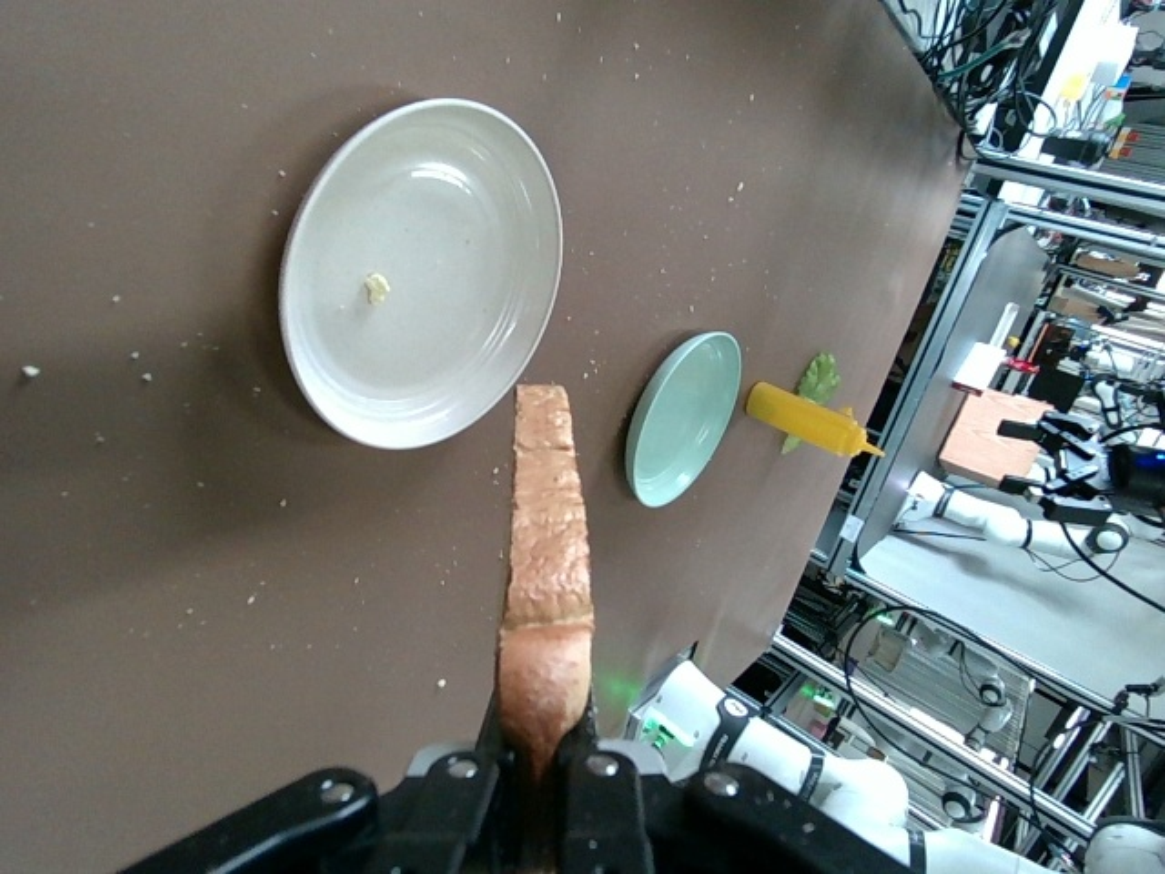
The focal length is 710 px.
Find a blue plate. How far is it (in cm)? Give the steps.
Position in the image: (685, 408)
Edge pixels: (644, 504), (718, 331)
Span in the image = √((718 − 644)² + (504 − 331)²) = 188 px
True span ≈ 19.4 cm
Depth = focal length × true span ÷ span in the image = 710 × 19.4 ÷ 188 = 73.3 cm
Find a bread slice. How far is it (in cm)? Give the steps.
Position in the image: (548, 619)
Edge pixels: (509, 581), (588, 585)
Span in the image = √((588 − 509)² + (585 − 581)²) = 79 px
True span ≈ 1.6 cm
Depth = focal length × true span ÷ span in the image = 710 × 1.6 ÷ 79 = 14.4 cm
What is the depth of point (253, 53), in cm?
29.4
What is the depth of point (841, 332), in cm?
114.0
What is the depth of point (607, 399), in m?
0.641
